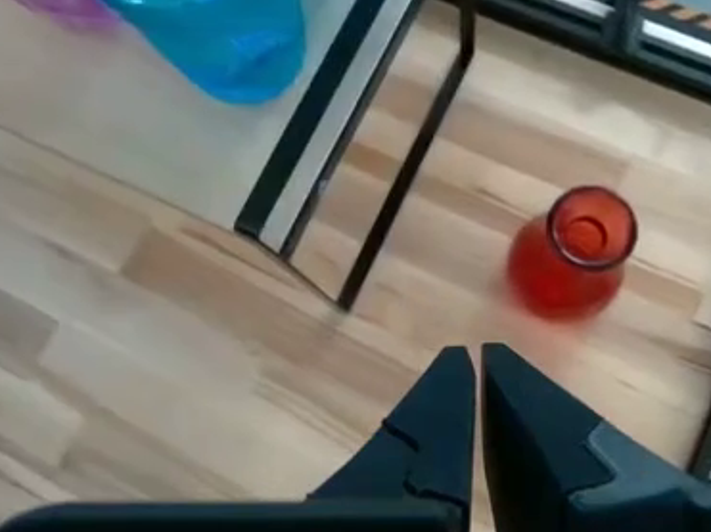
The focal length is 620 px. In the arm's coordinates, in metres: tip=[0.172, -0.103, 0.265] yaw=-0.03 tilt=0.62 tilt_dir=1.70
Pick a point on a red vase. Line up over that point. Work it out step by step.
Red vase: pixel (570, 251)
Going straight down, the gripper lands at: (485, 409)
Offset right in the image ≈ 0.044 m
Offset up in the image ≈ 0.073 m
Image right, in the arm's axes = (cos(yaw), sin(yaw)) = (cos(-0.03), sin(-0.03)) = (1.000, -0.030)
Image up, in the arm's axes = (-sin(yaw), cos(yaw)) = (0.030, 1.000)
Move = offset right × image right + offset up × image up = 0.044 × (1.000, -0.030) + 0.073 × (0.030, 1.000) = (0.046, 0.072) m
New position = tip + move = (0.172, -0.103) + (0.046, 0.072) = (0.218, -0.031) m
Length of the move = √(0.046² + 0.072²) = 0.085 m
Lined up before the move (within 0.02 m)? 0.085 ≥ 0.02, so no
